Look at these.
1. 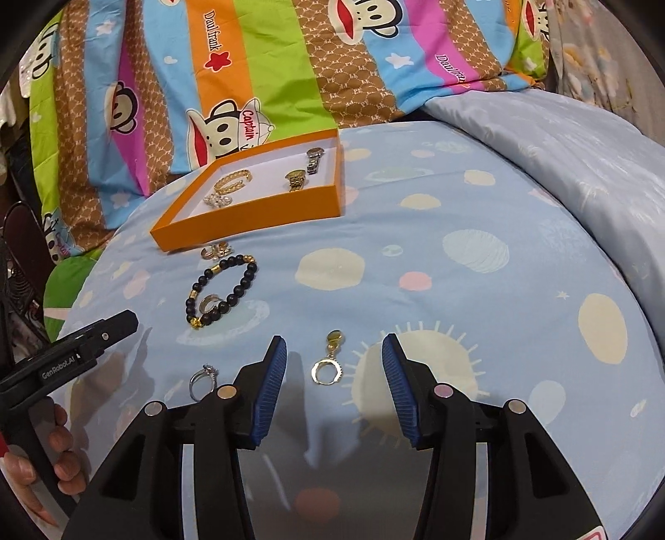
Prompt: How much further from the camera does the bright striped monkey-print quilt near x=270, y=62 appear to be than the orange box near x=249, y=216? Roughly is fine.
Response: roughly 21 centimetres

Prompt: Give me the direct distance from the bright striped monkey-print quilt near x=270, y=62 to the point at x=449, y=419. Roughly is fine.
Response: roughly 68 centimetres

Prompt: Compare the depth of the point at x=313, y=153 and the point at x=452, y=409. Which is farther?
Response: the point at x=313, y=153

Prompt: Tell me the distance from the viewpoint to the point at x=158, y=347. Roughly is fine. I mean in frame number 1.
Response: roughly 16 centimetres

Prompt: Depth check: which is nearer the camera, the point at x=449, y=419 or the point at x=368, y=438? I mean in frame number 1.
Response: the point at x=449, y=419

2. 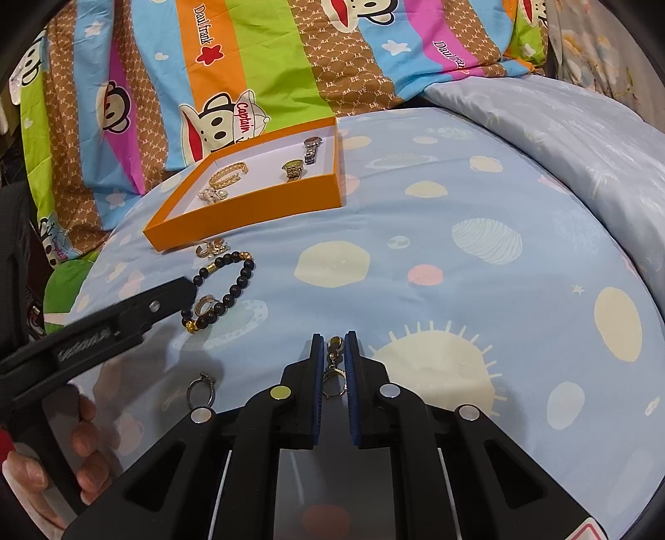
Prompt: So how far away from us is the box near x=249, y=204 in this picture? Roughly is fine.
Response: roughly 20 centimetres

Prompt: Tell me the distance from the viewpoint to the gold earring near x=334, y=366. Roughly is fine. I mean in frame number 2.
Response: roughly 12 centimetres

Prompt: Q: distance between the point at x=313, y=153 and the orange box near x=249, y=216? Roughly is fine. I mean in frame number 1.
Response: roughly 18 centimetres

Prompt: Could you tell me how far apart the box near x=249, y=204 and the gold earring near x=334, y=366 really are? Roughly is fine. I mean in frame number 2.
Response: roughly 15 centimetres

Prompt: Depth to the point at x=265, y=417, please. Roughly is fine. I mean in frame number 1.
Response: roughly 8 centimetres

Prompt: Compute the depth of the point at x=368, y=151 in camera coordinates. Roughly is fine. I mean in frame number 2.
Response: roughly 27 centimetres

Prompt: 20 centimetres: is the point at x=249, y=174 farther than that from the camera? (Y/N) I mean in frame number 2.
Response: Y

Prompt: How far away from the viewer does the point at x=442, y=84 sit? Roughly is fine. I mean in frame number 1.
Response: roughly 41 centimetres

